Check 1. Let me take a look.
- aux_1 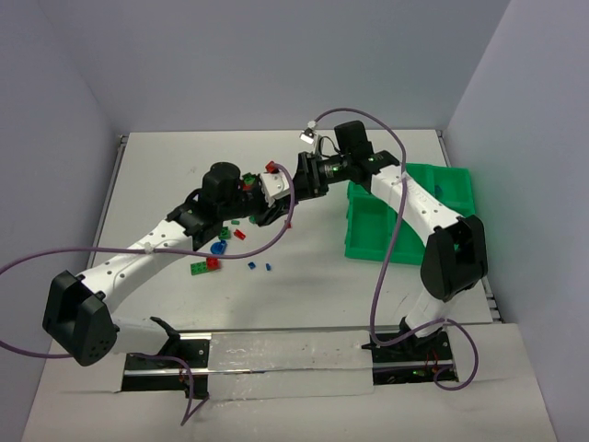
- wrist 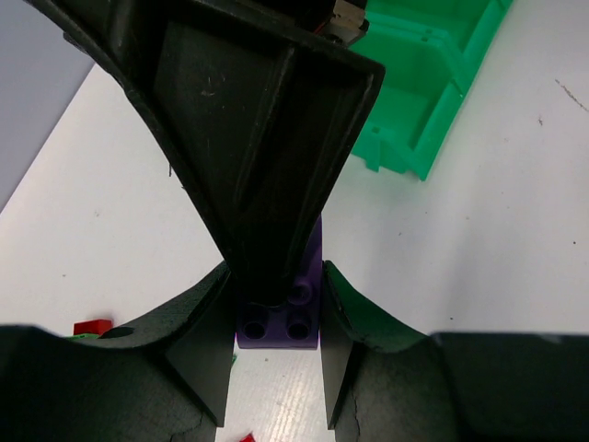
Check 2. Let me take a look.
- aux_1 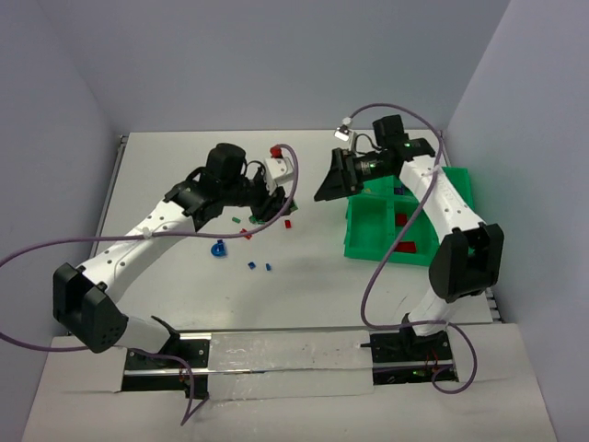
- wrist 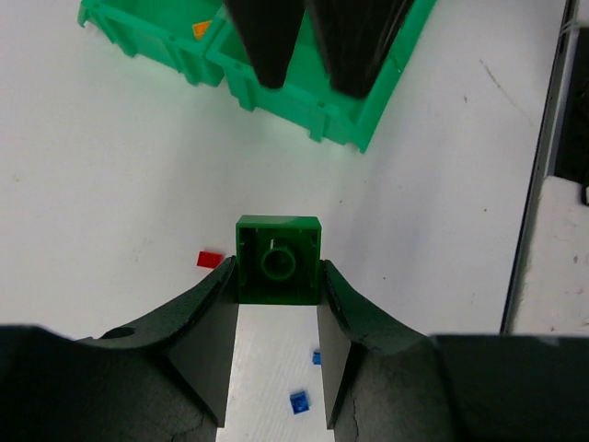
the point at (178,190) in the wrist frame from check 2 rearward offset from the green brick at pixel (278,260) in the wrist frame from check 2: 26.1 centimeters
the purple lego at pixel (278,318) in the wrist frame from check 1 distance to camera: 13.3 centimeters
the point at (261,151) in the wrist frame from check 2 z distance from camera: 40.9 centimeters
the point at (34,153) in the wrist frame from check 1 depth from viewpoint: 49.6 centimeters
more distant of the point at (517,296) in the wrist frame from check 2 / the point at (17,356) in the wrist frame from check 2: the point at (517,296) in the wrist frame from check 2
